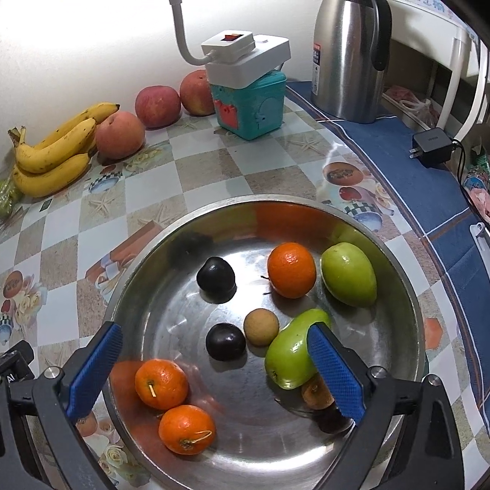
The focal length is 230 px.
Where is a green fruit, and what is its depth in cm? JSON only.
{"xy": [288, 365], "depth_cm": 12.2}
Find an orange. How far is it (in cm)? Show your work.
Location: (290, 264)
Endpoints: (279, 245), (304, 294)
Size in the image = sqrt((304 - 279)^2 + (294 - 245)^2) = 55 px
Physical size ≈ 3.9 cm
Distance from the camera = focal length * physical size / size in the image = 230 * 3.9 / 55 = 16.3 cm
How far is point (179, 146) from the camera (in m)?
0.282
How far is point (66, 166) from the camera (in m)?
0.272
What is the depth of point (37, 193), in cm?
28.2
